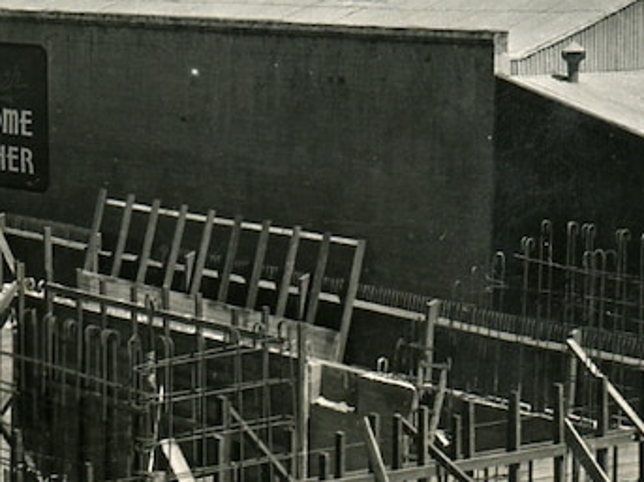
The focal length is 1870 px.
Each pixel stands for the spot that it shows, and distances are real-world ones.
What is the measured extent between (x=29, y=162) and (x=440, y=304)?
12.8 metres

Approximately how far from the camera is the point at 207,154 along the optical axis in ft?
104

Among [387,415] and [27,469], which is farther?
[387,415]

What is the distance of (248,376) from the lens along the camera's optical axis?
1010 inches

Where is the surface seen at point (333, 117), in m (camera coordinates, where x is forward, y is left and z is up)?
(29.37, -0.17, 1.93)

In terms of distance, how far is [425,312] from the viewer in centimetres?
2645

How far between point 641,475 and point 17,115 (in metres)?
19.2

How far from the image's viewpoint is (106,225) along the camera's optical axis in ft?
111

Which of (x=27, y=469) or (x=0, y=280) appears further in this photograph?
(x=0, y=280)

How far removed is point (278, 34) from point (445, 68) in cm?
387

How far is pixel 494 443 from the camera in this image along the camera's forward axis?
22.7 meters

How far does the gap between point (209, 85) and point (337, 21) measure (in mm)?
2894

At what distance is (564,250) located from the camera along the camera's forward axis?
26328mm

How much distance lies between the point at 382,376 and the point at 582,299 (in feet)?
10.7

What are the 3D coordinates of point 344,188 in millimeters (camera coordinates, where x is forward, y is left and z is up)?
(29257, -346, 817)

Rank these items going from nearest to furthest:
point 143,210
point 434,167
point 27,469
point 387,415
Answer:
point 27,469
point 387,415
point 434,167
point 143,210

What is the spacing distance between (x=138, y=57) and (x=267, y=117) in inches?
147

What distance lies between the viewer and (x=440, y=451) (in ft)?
58.4

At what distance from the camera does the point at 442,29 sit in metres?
27.5

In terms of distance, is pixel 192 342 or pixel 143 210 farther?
pixel 143 210

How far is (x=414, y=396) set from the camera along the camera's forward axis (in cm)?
2245

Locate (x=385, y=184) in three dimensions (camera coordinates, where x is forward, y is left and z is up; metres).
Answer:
(28.46, -0.96, 0.85)

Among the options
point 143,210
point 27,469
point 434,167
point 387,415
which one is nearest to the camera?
point 27,469
